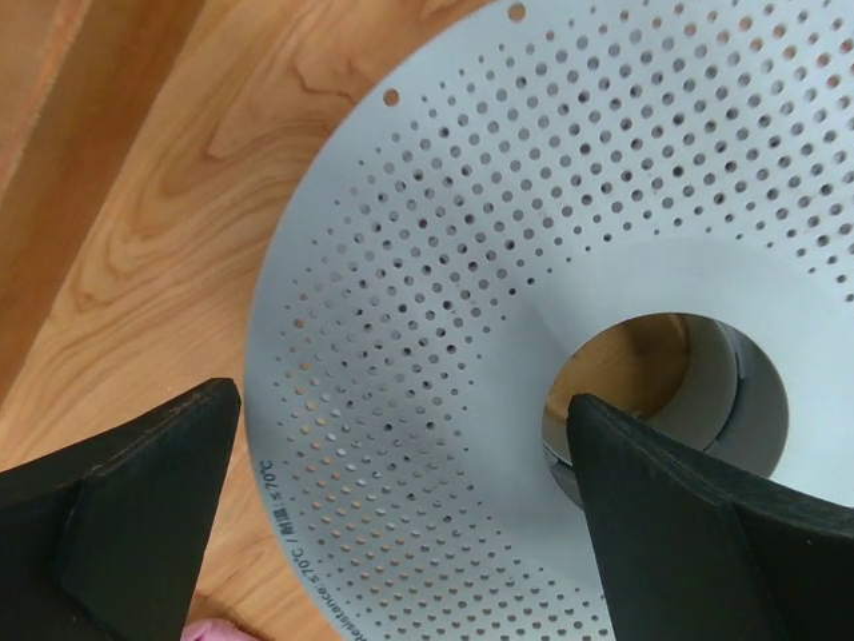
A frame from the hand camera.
**Relative to where the hand is now, is the grey perforated spool at 615,160 left or right?**
Right

**How far away along the pointing direction is the grey perforated spool at 615,160 from the gripper fingertips?**
Around 2.2 centimetres

